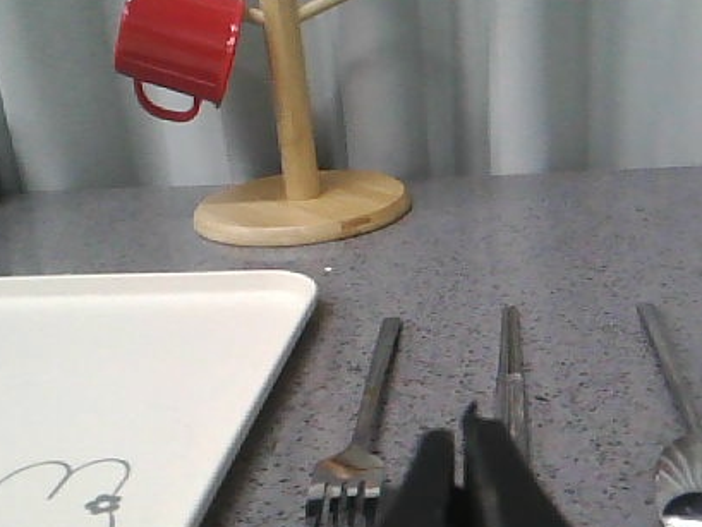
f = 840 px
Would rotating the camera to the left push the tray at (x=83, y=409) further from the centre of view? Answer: no
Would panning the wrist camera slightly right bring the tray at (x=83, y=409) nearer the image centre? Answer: no
